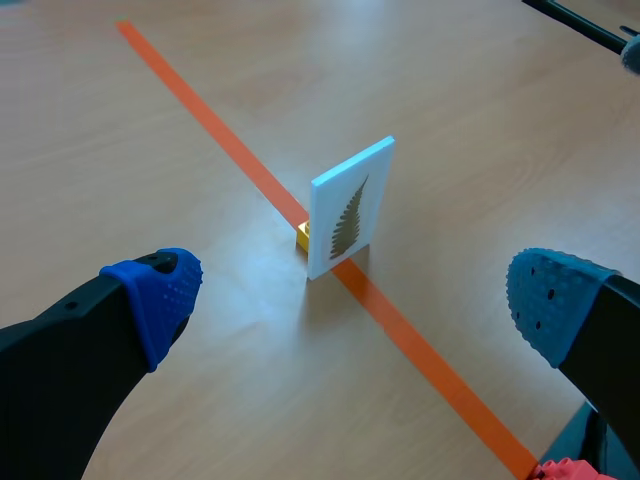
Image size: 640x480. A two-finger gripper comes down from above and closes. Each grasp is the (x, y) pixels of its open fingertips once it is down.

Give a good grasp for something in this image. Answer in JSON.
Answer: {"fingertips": [[321, 168], [378, 221]]}

